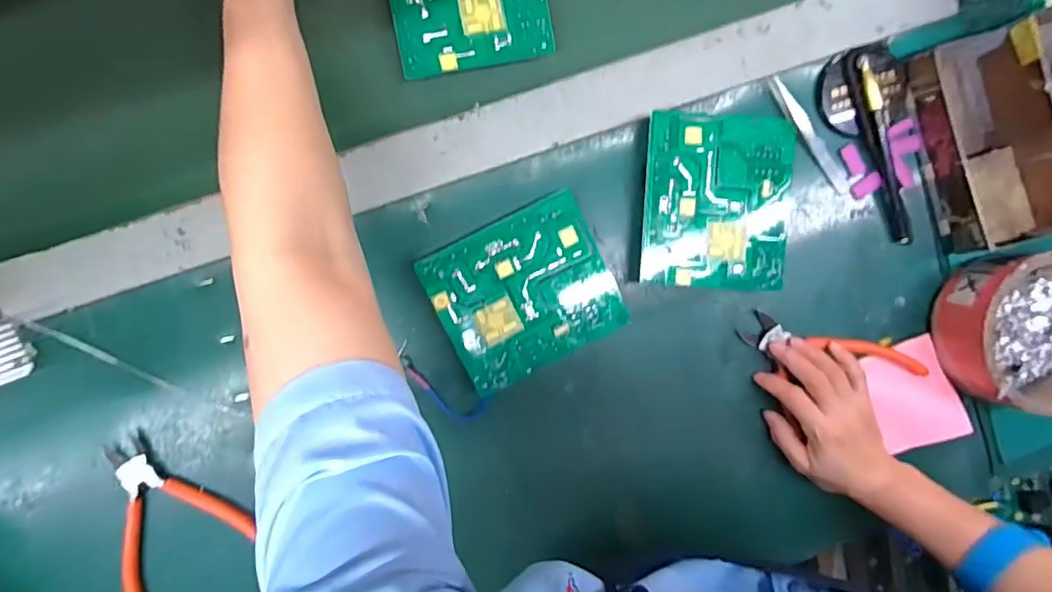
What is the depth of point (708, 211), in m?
0.425
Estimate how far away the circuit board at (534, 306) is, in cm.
43.5
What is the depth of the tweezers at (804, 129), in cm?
44.4
